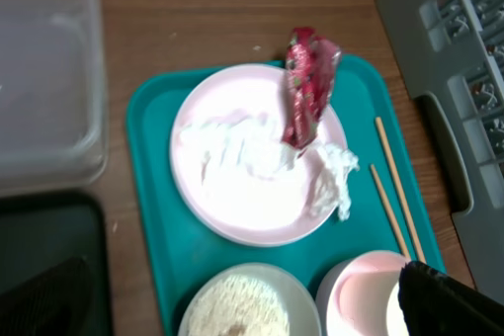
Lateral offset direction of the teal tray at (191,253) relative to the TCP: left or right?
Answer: For the teal tray at (191,253), it's left.
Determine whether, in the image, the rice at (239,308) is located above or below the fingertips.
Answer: The rice at (239,308) appears below the fingertips in the image.
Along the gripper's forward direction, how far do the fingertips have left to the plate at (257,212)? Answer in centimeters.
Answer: It's 19.6cm.
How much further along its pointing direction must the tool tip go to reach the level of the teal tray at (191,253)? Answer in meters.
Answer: About 0.162m along the axis.
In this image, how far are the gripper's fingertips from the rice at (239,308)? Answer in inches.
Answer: 8.6in.
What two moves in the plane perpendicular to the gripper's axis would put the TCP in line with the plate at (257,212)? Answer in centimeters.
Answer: Shift 1.0cm right and 11.8cm down.
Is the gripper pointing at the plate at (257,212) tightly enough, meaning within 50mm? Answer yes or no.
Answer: No.
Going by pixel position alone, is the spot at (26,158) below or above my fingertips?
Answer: The spot at (26,158) appears above the fingertips in the image.
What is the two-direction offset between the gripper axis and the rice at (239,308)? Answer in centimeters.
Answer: Go 0.7cm left and 17.6cm down.
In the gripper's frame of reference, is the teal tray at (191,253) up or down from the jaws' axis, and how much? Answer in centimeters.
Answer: It's 14.0cm down in the gripper's frame.
